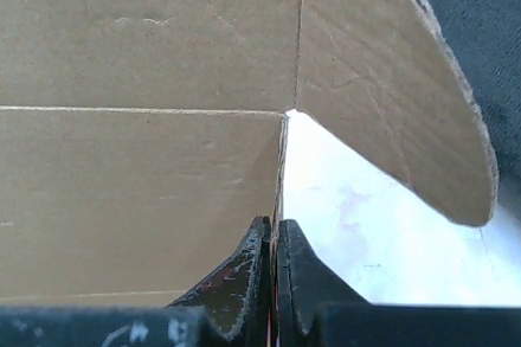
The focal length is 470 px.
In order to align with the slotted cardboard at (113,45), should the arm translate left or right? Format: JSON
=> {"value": "left"}
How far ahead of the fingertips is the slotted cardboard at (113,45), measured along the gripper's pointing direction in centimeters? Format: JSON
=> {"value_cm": 2}
